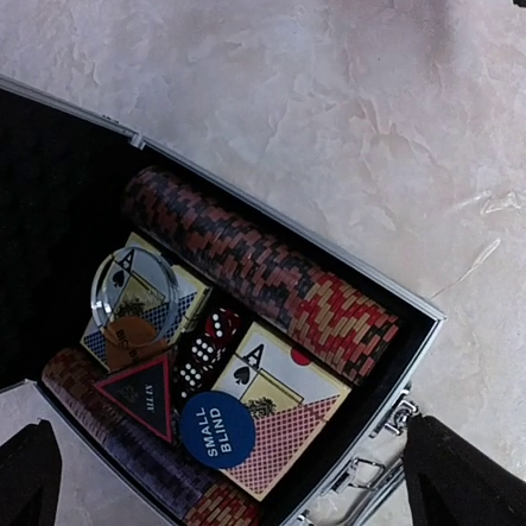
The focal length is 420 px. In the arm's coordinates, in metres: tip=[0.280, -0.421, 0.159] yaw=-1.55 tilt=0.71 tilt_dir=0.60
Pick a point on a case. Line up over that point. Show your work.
Case: pixel (333, 466)
Going straight down, the gripper lands at: (327, 369)
Gap right in the image ≈ 0.002 m
Gap up in the image ≈ -0.054 m
Image right, in the arm's axes = (cos(yaw), sin(yaw)) = (cos(-1.55), sin(-1.55)) = (0.021, -1.000)
Image up, in the arm's axes = (-sin(yaw), cos(yaw)) = (1.000, 0.021)
Move = gap right × image right + gap up × image up = 0.002 × (0.021, -1.000) + (-0.054) × (1.000, 0.021) = (-0.054, -0.003) m
Target = tip + move = (0.280, -0.421) + (-0.054, -0.003) = (0.226, -0.424) m
Length of the move = √((-0.054)² + (-0.003)²) = 0.054 m
Lined up to begin with (within 0.02 m)? 0.054 ≥ 0.02, so no
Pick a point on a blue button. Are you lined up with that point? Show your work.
Blue button: pixel (216, 424)
Going straight down, the gripper lands at: (327, 369)
Gap right in the image ≈ -0.065 m
Gap up in the image ≈ -0.036 m
Image right, in the arm's axes = (cos(yaw), sin(yaw)) = (cos(-1.55), sin(-1.55)) = (0.021, -1.000)
Image up, in the arm's axes = (-sin(yaw), cos(yaw)) = (1.000, 0.021)
Move = gap right × image right + gap up × image up = -0.065 × (0.021, -1.000) + (-0.036) × (1.000, 0.021) = (-0.037, 0.064) m
Target = tip + move = (0.280, -0.421) + (-0.037, 0.064) = (0.243, -0.357) m
Length of the move = √((-0.037)² + 0.064²) = 0.074 m
Lined up (within 0.02 m)? 0.074 ≥ 0.02, so no
